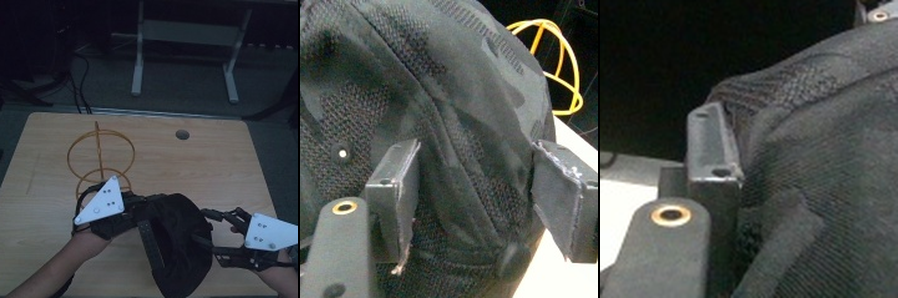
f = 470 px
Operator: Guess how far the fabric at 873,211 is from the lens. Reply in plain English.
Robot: About 69 mm from the camera.
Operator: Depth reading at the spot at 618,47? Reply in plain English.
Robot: Around 1266 mm.
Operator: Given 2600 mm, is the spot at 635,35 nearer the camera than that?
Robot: Yes.
